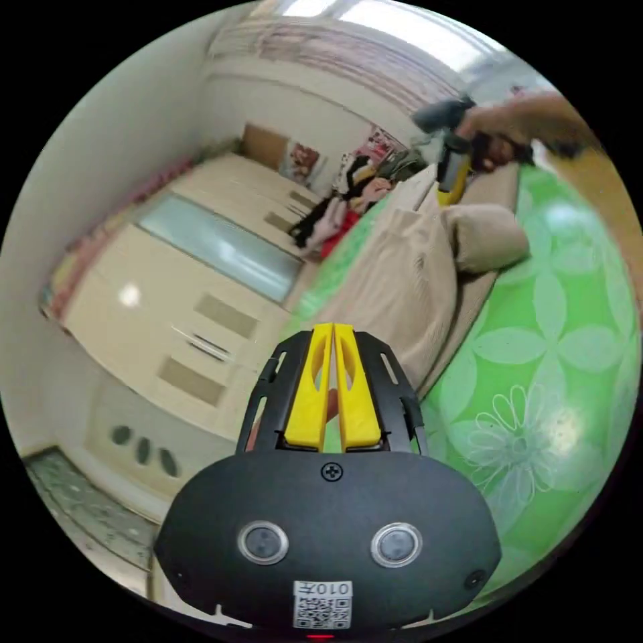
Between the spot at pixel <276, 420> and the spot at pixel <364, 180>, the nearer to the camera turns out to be the spot at pixel <276, 420>.
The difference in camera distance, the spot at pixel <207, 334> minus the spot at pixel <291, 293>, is -0.27 meters.
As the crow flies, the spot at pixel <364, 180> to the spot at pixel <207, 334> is 1.79 meters.
